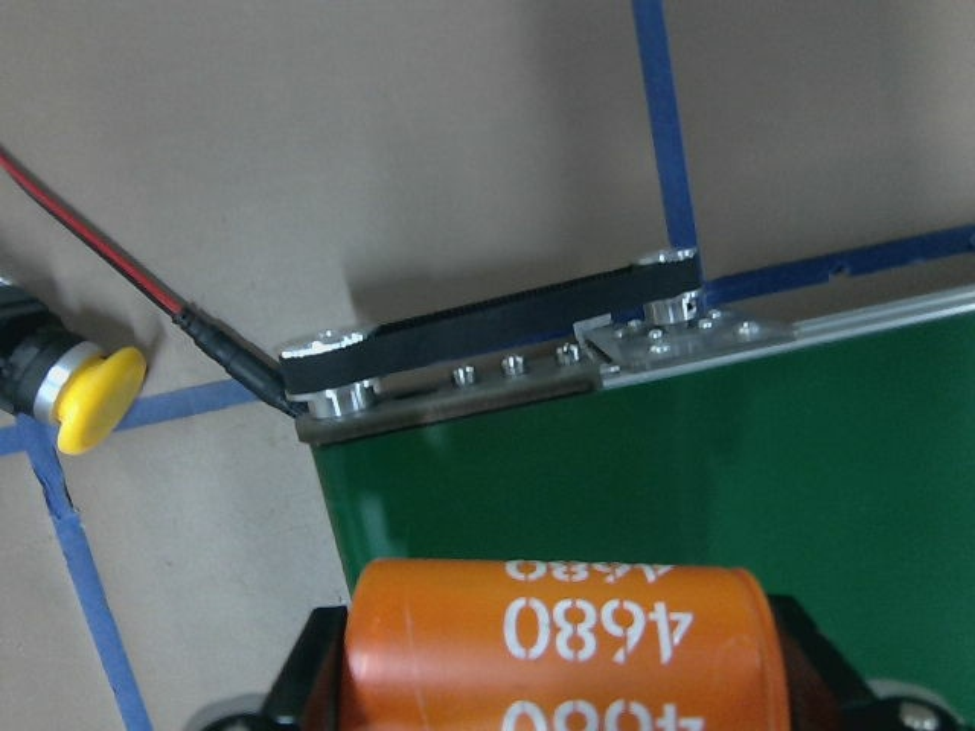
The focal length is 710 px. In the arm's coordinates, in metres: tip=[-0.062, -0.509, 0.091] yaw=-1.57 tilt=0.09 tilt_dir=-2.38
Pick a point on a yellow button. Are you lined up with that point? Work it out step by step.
Yellow button: pixel (102, 387)
Going straight down, the gripper lands at: (531, 560)
Offset right in the picture ≈ -0.128 m
Offset up in the picture ≈ 0.044 m
Picture right, in the arm's axes = (cos(yaw), sin(yaw)) = (cos(-1.57), sin(-1.57)) = (0.001, -1.000)
Picture up, in the arm's axes = (-sin(yaw), cos(yaw)) = (1.000, 0.001)
Move = offset right · picture right + offset up · picture up = -0.128 · (0.001, -1.000) + 0.044 · (1.000, 0.001) = (0.044, 0.128) m
Goal = tip + move = (-0.062, -0.509) + (0.044, 0.128) = (-0.018, -0.381) m
Distance to move = √(0.044² + 0.128²) = 0.135 m
Lined up (within 0.02 m)? 0.135 ≥ 0.02, so no
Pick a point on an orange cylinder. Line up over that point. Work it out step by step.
Orange cylinder: pixel (473, 646)
Going straight down, the gripper lands at: (531, 560)
Offset right in the picture ≈ -0.017 m
Offset up in the picture ≈ 0.013 m (measured parallel to the ground, though from here the point appears below the landing spot)
Picture right, in the arm's axes = (cos(yaw), sin(yaw)) = (cos(-1.57), sin(-1.57)) = (0.001, -1.000)
Picture up, in the arm's axes = (-sin(yaw), cos(yaw)) = (1.000, 0.001)
Move = offset right · picture right + offset up · picture up = -0.017 · (0.001, -1.000) + 0.013 · (1.000, 0.001) = (0.013, 0.017) m
Goal = tip + move = (-0.062, -0.509) + (0.013, 0.017) = (-0.049, -0.492) m
Distance to move = √(0.013² + 0.017²) = 0.021 m
Lined up before the move (within 0.02 m)? 0.021 ≥ 0.02, so no
